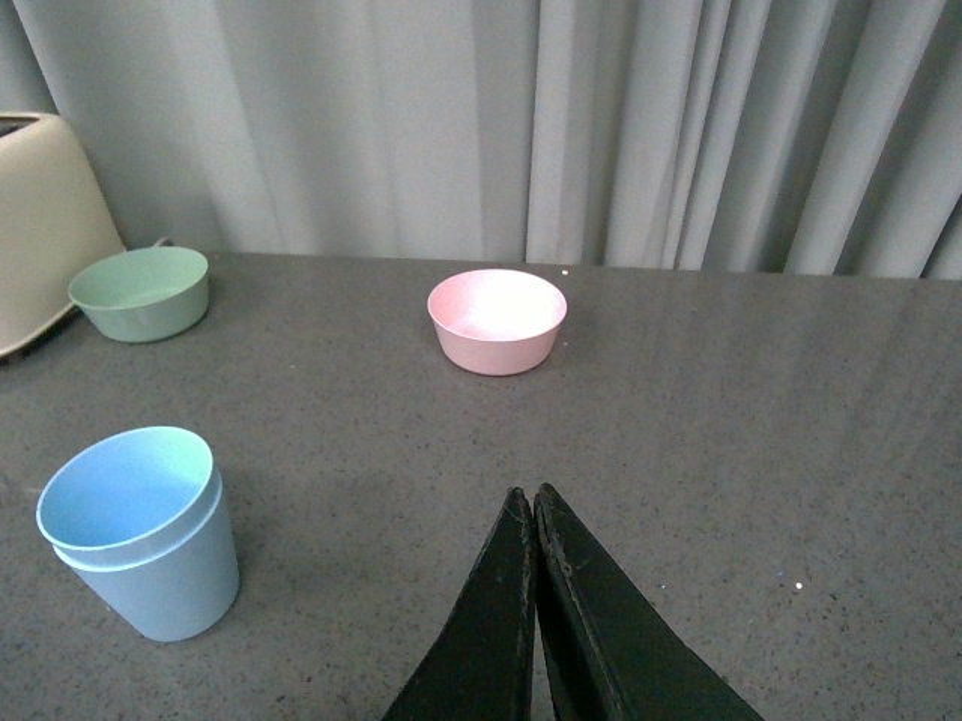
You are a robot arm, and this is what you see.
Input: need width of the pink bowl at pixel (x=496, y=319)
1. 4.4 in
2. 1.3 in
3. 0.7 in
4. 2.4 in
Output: 1
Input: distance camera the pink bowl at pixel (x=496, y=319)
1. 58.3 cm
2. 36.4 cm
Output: 1
